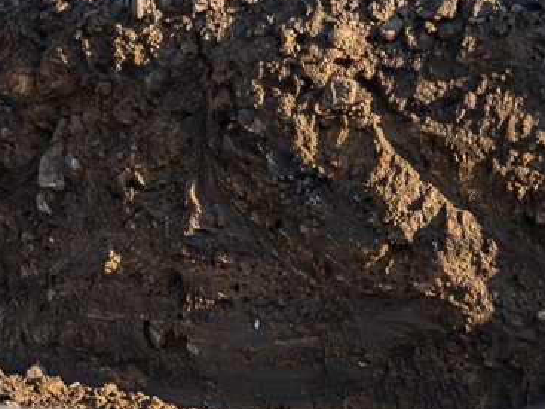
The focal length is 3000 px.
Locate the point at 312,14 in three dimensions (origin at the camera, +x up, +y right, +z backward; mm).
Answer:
(669, 141, -10567)

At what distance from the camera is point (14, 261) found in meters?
11.6

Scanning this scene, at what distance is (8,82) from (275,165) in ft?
4.01

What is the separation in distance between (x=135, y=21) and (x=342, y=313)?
51.1 inches

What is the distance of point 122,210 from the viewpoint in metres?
11.2

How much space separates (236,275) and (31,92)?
109cm

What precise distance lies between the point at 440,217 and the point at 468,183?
6.1 inches

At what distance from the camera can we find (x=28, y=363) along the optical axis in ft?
37.3

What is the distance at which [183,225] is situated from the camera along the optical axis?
1100 cm

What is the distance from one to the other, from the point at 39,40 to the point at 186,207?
34.8 inches

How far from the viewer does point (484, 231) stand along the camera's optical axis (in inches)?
417

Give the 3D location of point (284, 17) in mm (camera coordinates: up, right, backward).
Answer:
(663, 42, -10642)

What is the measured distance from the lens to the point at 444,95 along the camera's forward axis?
10.5 m

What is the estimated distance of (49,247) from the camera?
11.4 metres

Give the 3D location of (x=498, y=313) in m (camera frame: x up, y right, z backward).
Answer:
(-0.38, 0.79, -10.61)

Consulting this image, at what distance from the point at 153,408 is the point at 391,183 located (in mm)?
1183

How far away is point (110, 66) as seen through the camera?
11.1 meters

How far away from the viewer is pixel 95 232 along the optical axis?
11252 millimetres
